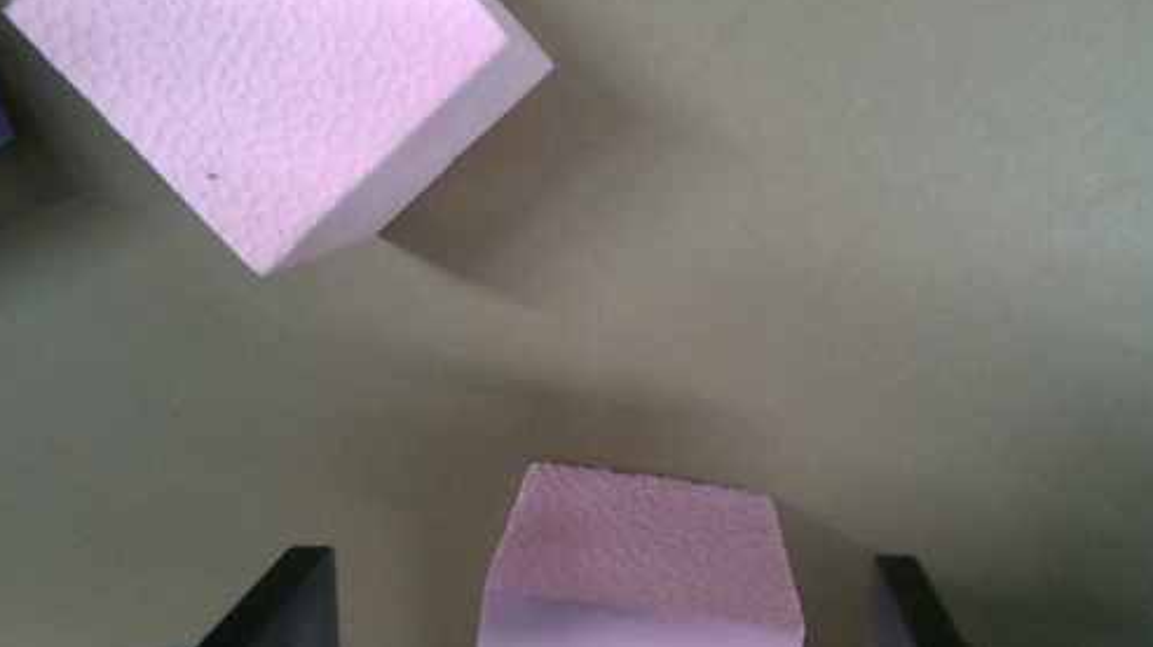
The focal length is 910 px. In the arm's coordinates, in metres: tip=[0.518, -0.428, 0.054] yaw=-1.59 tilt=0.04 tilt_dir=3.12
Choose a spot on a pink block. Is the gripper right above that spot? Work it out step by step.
Pink block: at (633, 638)
Going straight down, the gripper lands at: (606, 585)
Error right in the picture ~ 0.005 m
Error up in the picture ~ -0.008 m
Picture right, in the arm's axes = (cos(yaw), sin(yaw)) = (cos(-1.59), sin(-1.59)) = (-0.019, -1.000)
Picture up, in the arm's axes = (-sin(yaw), cos(yaw)) = (1.000, -0.019)
Move = error right * picture right + error up * picture up = 0.005 * (-0.019, -1.000) + (-0.008) * (1.000, -0.019) = (-0.008, -0.005) m
New position = tip + move = (0.518, -0.428) + (-0.008, -0.005) = (0.510, -0.433) m
Distance to move = sqrt((-0.008)**2 + (-0.005)**2) = 0.009 m
Lined up (within 0.02 m)? 0.009 < 0.02, so yes
